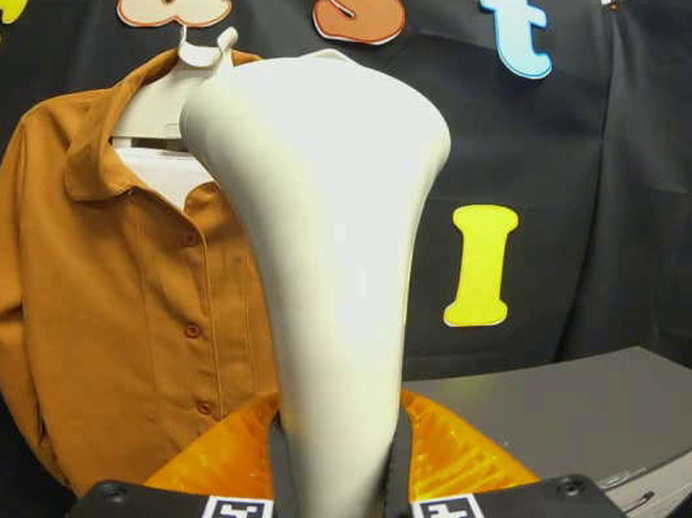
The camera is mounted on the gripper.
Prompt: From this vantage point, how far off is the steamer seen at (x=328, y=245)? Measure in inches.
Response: 4.3 inches, roughly.

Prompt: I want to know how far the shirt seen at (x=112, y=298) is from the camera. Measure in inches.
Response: The depth is 14.2 inches.

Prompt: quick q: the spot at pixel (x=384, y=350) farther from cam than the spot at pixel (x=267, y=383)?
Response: no

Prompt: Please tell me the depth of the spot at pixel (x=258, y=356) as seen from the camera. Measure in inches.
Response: Estimated at 15.6 inches.

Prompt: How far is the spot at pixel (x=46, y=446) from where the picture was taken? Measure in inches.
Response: It's about 14.8 inches away.

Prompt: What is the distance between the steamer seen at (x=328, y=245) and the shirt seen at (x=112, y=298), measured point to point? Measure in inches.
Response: Straight line: 13.1 inches.

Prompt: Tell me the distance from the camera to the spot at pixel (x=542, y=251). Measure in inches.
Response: It's 38.6 inches away.

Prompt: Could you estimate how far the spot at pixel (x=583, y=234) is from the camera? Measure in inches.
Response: I'd estimate 39.8 inches.

